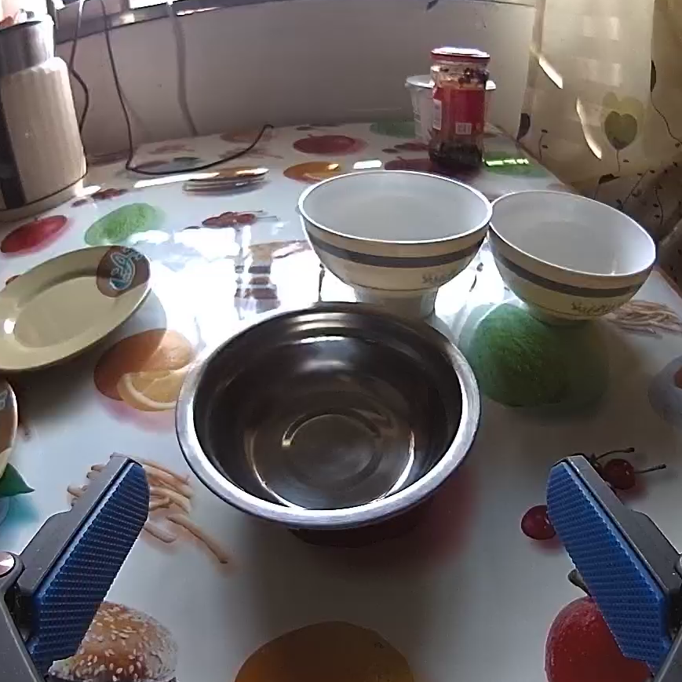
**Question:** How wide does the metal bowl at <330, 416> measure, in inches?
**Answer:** 4.9 in.

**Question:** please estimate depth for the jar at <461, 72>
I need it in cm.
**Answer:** 44.6 cm.

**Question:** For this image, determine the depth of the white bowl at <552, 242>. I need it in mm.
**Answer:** 305 mm.

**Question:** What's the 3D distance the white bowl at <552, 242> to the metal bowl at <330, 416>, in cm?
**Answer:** 19.3 cm.

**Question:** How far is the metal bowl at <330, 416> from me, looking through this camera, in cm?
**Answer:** 23.5 cm.

